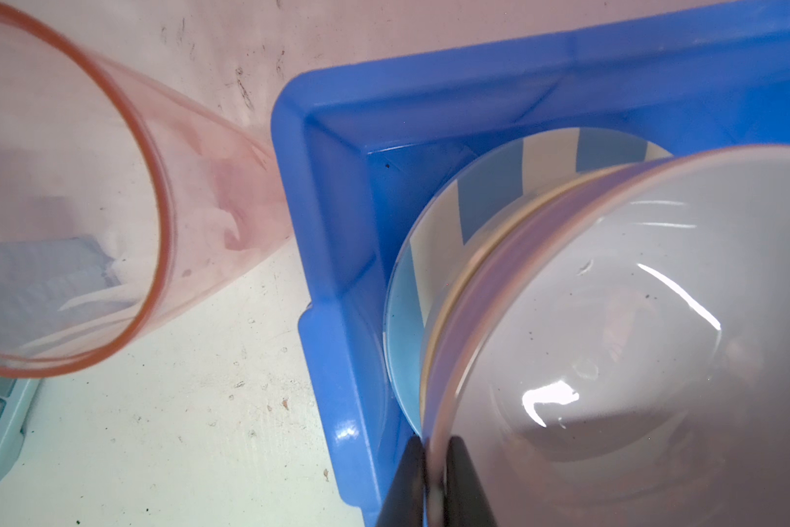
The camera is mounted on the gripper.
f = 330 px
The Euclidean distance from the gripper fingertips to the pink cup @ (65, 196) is 27.5 cm.
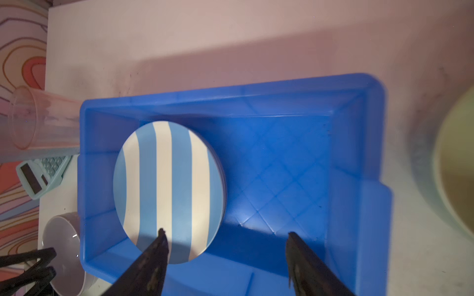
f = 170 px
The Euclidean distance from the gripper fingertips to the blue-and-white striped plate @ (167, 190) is 18.6 cm.
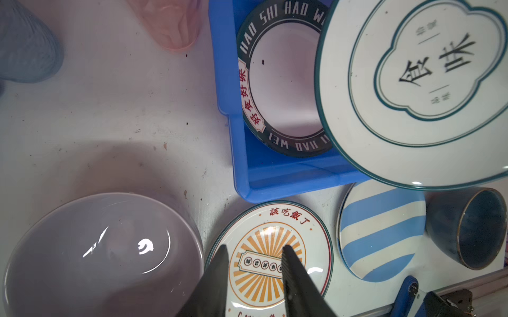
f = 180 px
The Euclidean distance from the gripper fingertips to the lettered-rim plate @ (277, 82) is 21.2 cm.
